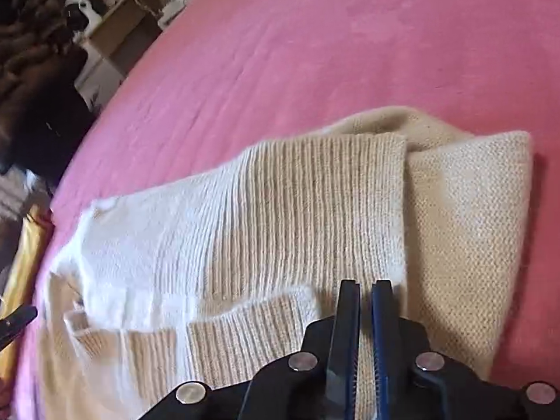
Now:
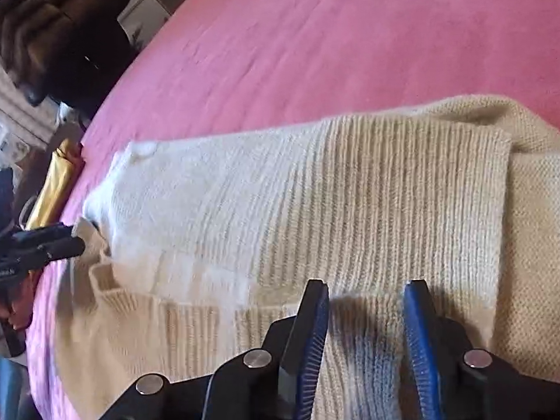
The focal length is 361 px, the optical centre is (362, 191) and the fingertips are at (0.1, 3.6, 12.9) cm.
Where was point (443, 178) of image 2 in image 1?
[347, 183]
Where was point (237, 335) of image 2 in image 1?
[190, 348]
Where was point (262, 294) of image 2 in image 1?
[207, 308]
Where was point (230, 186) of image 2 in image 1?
[178, 223]
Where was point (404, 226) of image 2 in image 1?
[317, 229]
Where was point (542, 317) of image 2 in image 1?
[450, 291]
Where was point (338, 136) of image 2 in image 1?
[256, 161]
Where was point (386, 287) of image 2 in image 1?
[304, 285]
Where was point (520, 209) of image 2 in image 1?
[420, 200]
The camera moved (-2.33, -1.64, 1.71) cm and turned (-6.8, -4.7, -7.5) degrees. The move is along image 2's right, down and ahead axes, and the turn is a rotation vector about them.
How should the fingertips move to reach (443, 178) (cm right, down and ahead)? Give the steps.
Match in image 1: (347, 183)
Lens distortion: small
Corrected for the turn = (347, 183) rotated by (6.8, 4.7, 7.5) degrees = (381, 140)
Shift in x = 381 − 443 = -62 px
Pixels from centre = 381 − 362 = 19 px
Depth = (focal length × move right − pixels from centre × move ahead) / shift = (361 × (-2.33) − 19 × 1.71) / (-62) = (-841.13 − 32.49) / (-62) = -873.62 / (-62) = 14.1 cm
Right of the camera = (x − centre x) × depth / focal length = (443 − 362) × 14.1 / 361 = 3.2 cm
Down from the camera = (y − centre y) × depth / focal length = (178 − 191) × 14.1 / 361 = -0.5 cm
From the fingertips = (right, down, depth) − fingertips = (3.2, -0.5, 14.1) − (0.1, 3.6, 12.9) = (3.1, -4.1, 1.2) cm
If I closed now, would that point be between the fingertips? no
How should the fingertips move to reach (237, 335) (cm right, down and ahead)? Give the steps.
Match in image 1: (190, 348)
Lens distortion: too large to triangulate
Depth by eye ≈ 16.1 cm
Right of the camera ≈ -6.2 cm
Down from the camera ≈ 7.1 cm
From the fingertips = (right, down, depth) − fingertips = (-6.2, 7.1, 16.1) − (0.1, 3.6, 12.9) = (-6.3, 3.5, 3.2) cm
If I closed now, would that point be between the fingertips? no
